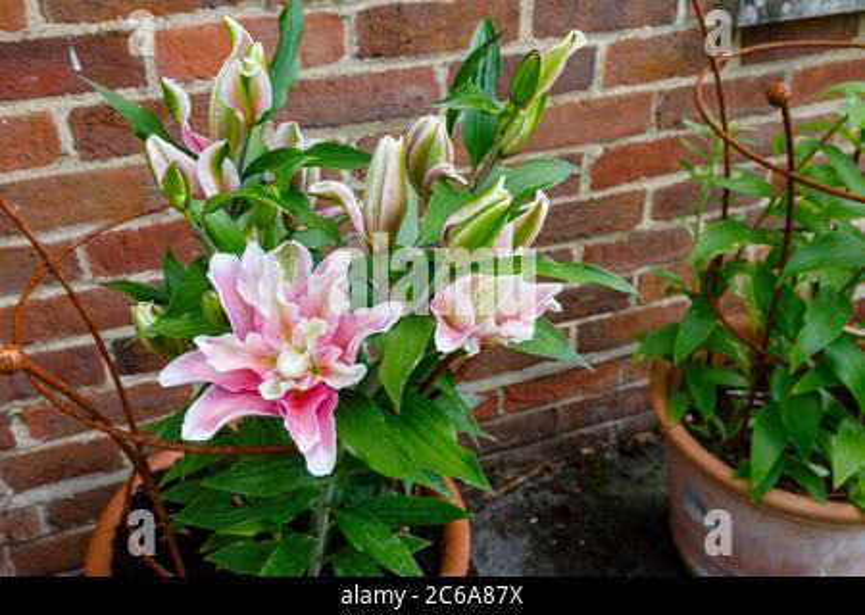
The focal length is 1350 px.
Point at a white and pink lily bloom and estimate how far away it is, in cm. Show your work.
Pixel: (281, 346)
Endpoints: (208, 439), (335, 250)
Size in the image = √((335 − 208)² + (439 − 250)²) = 228 px
Actual size ≈ 18.0 cm
Distance = focal length × actual size / size in the image = 1350 × 18.0 / 228 = 106.6 cm
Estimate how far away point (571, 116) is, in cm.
167.9
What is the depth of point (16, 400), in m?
1.60
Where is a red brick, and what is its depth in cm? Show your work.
Pixel: (216, 45)
Endpoints: (156, 54), (343, 35)
Size in the image = √((343 − 156)² + (54 − 35)²) = 188 px
Actual size ≈ 20.4 cm
Distance = focal length × actual size / size in the image = 1350 × 20.4 / 188 = 146.5 cm
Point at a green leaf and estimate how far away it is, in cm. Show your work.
Pixel: (264, 477)
Endpoints: (204, 481), (320, 479)
Size in the image = √((320 − 204)² + (481 − 479)²) = 116 px
Actual size ≈ 10.5 cm
Distance = focal length × actual size / size in the image = 1350 × 10.5 / 116 = 122.2 cm
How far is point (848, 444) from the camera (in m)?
1.53
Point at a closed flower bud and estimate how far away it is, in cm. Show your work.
Pixel: (385, 189)
Endpoints: (379, 233), (391, 137)
Size in the image = √((391 − 379)² + (233 − 137)²) = 97 px
Actual size ≈ 7.9 cm
Distance = focal length × actual size / size in the image = 1350 × 7.9 / 97 = 109.9 cm
